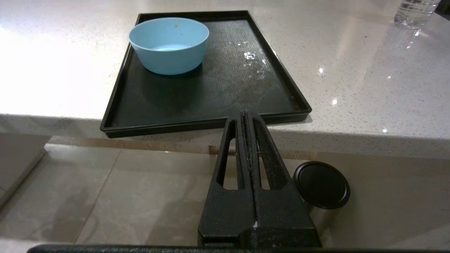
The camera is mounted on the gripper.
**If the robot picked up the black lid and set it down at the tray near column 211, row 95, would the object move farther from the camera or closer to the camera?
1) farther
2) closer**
2) closer

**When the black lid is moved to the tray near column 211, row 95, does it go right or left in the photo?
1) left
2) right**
1) left

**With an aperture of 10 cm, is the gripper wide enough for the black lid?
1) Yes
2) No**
2) No

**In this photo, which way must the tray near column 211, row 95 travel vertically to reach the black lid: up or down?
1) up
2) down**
2) down

